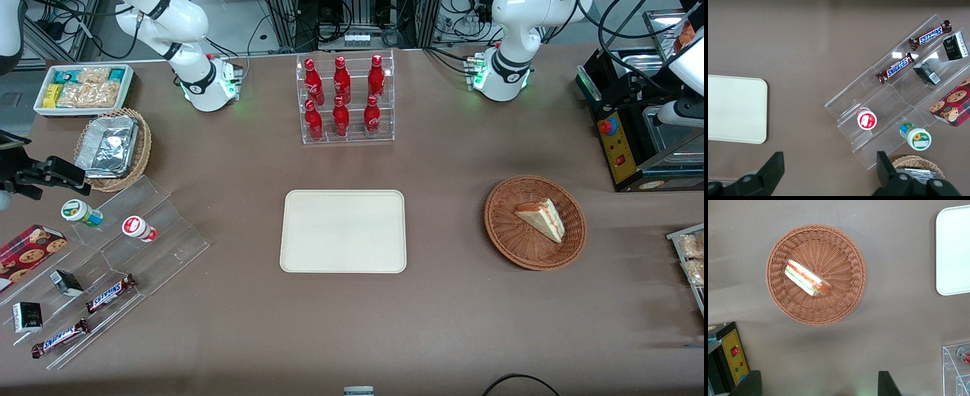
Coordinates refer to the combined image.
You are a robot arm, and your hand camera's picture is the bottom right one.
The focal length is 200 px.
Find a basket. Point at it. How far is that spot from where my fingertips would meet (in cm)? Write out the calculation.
Where the fingertips would meet: at (821, 374), depth ≈ 16.3 cm
Basket: at (845, 295), depth ≈ 63.3 cm
Ahead = object depth − fingertip depth = 63.3 − 16.3 = 47.0 cm
Right of the fingertips ≈ 4.1 cm
Down from the fingertips ≈ -10.1 cm
Total distance = √(ahead² + right² + down²) = √(47.0² + 4.1² + (-10.1)²) = 48.2 cm
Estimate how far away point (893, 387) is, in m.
0.12
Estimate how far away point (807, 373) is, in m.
0.73
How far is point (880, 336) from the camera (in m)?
0.70
